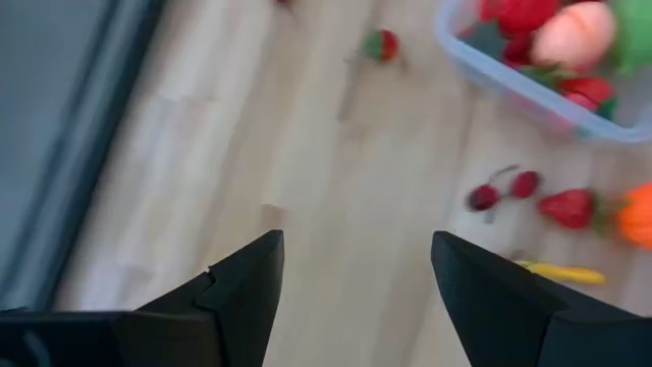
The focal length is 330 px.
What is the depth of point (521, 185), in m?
0.267
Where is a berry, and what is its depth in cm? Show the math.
Pixel: (526, 182)
Edges: (516, 196), (534, 172)
Size in pixels = √((534 − 516)² + (196 − 172)²) = 30 px
Real size ≈ 2.4 cm
Depth = focal length × real size ÷ size in pixels = 330 × 2.4 ÷ 30 = 26.4 cm
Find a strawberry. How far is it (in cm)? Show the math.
Pixel: (568, 207)
Edges: (566, 191), (566, 227)
Size in pixels = 227 − 191 = 36 px
Real size ≈ 2.8 cm
Depth = focal length × real size ÷ size in pixels = 330 × 2.8 ÷ 36 = 25.7 cm
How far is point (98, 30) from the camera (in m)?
0.368
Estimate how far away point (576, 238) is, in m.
0.264
